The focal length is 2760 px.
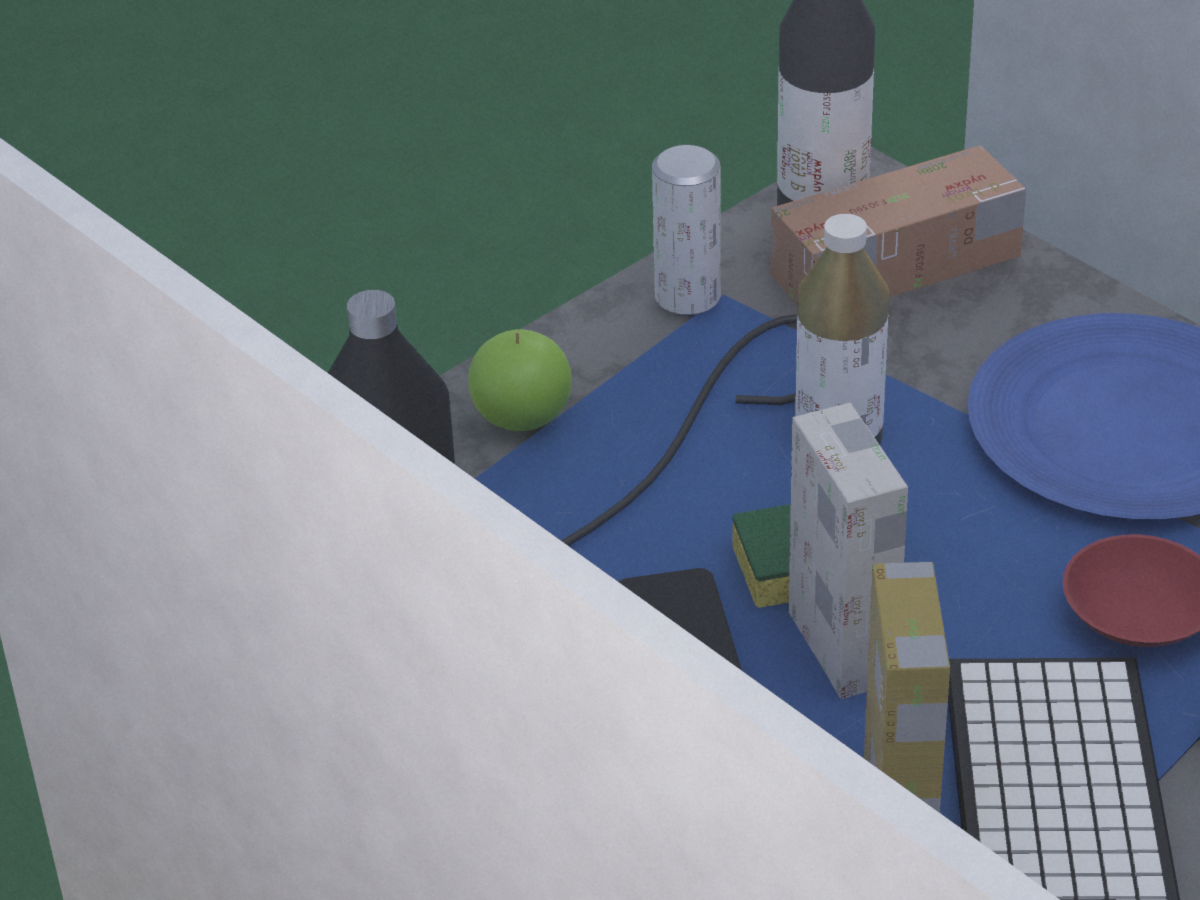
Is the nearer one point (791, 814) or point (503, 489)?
point (791, 814)

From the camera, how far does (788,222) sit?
7.183ft

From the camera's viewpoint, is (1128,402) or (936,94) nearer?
(1128,402)

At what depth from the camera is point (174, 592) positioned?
1.69 meters

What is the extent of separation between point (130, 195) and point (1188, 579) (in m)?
2.13

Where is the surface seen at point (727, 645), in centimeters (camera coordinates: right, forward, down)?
(8.8, 190.8, 13.5)

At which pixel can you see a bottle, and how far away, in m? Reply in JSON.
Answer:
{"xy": [843, 327], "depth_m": 1.982}

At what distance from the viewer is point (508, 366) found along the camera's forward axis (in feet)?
6.75

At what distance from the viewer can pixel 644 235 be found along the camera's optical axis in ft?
11.92

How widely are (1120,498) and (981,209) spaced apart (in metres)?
0.31

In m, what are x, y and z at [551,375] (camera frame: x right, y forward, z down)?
(-0.036, 2.064, -0.056)

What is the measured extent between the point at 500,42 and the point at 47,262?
2.47 m

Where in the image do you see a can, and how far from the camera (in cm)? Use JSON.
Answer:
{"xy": [687, 230], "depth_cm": 214.8}

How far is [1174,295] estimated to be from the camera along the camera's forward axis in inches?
95.75

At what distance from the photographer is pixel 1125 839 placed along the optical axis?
1.75 m

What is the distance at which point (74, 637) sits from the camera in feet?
6.11

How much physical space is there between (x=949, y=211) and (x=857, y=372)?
244mm

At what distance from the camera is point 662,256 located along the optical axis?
2.18 meters
